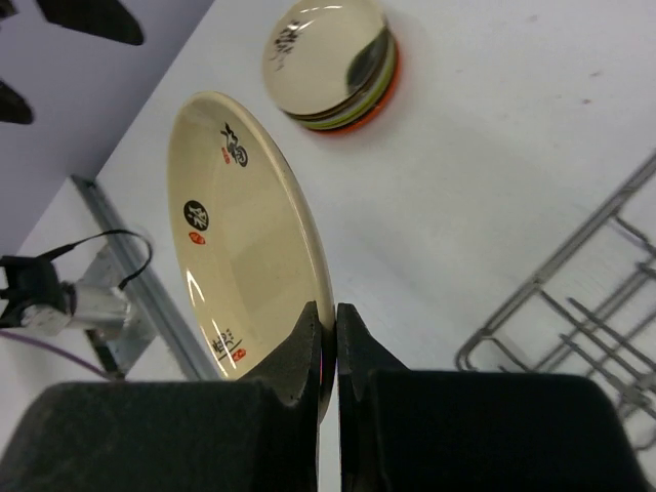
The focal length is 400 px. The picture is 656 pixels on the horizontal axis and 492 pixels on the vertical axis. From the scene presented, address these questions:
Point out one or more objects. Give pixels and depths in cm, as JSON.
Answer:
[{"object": "yellow patterned plate", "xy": [241, 236], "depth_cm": 19.8}]

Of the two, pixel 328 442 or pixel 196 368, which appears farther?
pixel 196 368

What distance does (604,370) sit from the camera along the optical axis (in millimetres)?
321

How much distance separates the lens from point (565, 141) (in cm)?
36.9

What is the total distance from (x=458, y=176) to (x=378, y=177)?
0.087 meters

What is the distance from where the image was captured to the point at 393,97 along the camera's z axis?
1.508ft

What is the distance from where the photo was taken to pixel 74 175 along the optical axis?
2.422 feet

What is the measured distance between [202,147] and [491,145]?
310mm

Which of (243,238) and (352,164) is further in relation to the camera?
(352,164)

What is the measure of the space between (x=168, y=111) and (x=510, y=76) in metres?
0.510

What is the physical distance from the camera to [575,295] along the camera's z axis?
0.343 meters

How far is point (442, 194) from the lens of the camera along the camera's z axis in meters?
0.414

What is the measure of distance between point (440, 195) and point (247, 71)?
0.348 m

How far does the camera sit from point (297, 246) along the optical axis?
16.1 centimetres

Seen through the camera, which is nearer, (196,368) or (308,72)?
(308,72)

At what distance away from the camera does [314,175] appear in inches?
19.33

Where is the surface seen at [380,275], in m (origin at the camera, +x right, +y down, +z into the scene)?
(0.051, 0.028, 0.429)

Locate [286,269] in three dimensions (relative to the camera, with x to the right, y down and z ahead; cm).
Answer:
(-2.0, 0.9, 17.3)
